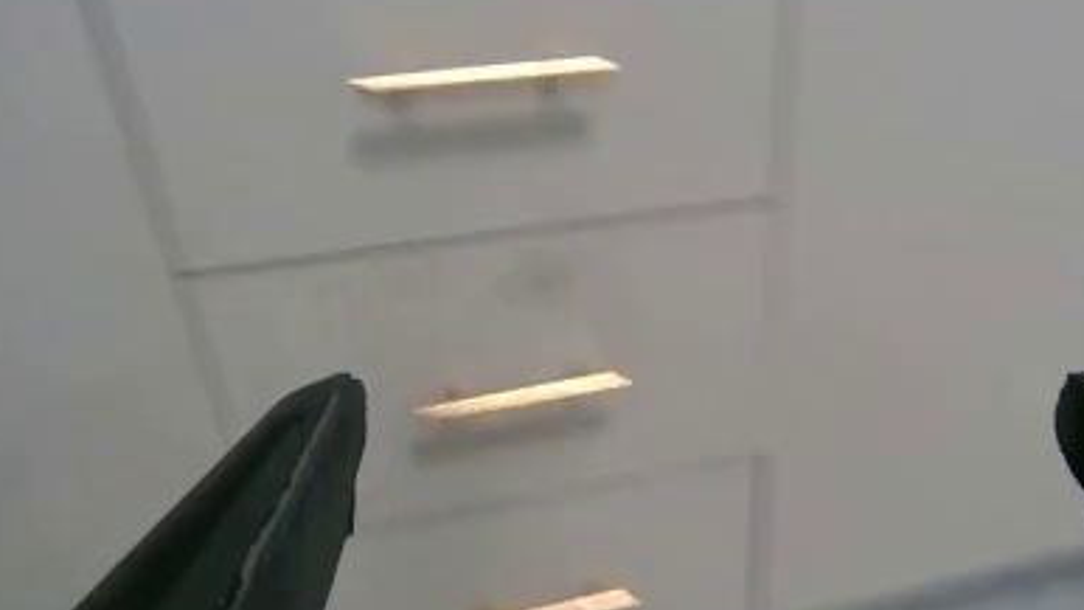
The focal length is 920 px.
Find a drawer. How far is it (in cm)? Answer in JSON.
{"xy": [271, 9], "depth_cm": 52.3}
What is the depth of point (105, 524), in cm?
67.5
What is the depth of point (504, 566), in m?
0.818
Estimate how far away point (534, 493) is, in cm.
78.0
